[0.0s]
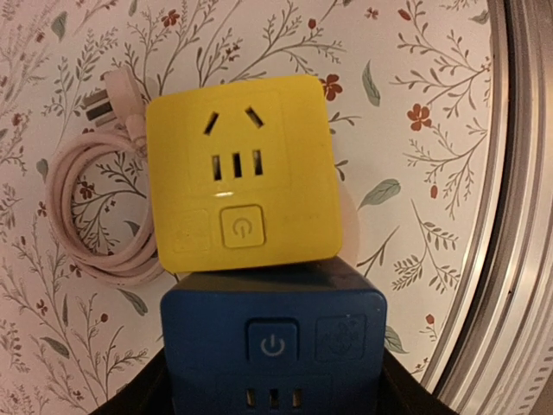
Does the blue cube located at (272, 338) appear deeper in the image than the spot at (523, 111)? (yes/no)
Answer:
no
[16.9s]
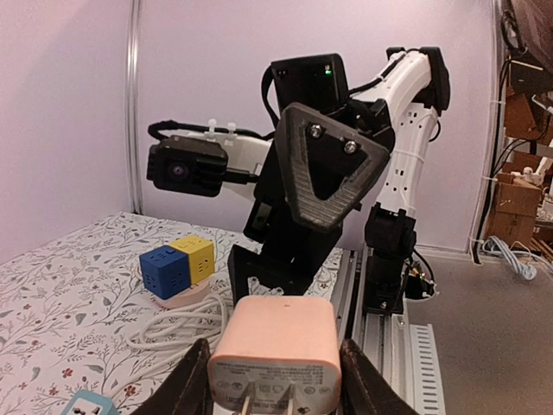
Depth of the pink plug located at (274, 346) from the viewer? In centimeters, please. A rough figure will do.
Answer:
8 cm
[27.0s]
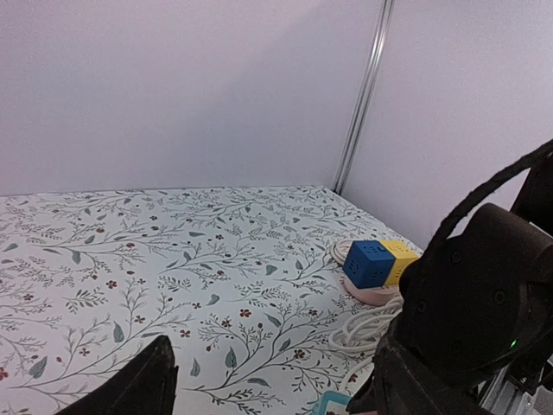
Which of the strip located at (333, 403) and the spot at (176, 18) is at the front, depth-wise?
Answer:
the strip located at (333, 403)
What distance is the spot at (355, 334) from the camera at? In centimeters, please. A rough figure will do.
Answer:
39 cm
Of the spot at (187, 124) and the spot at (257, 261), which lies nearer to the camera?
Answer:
the spot at (257, 261)
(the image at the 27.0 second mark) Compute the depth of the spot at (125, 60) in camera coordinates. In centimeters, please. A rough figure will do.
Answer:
51 cm
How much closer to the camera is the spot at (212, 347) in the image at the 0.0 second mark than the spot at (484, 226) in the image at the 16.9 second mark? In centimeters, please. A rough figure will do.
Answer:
53 cm
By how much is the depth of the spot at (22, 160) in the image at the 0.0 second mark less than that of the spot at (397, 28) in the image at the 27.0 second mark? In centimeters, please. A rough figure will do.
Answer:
60 cm
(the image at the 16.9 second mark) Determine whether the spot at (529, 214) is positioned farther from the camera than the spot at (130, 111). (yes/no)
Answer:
no
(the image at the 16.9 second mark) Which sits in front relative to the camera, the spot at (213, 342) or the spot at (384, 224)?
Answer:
the spot at (213, 342)
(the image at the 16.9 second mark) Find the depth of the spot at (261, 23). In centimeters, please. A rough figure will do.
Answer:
66 cm
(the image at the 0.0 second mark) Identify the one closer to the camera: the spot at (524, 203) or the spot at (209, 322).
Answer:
the spot at (209, 322)
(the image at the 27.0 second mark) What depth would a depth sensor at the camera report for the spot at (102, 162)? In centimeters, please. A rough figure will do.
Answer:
58 cm
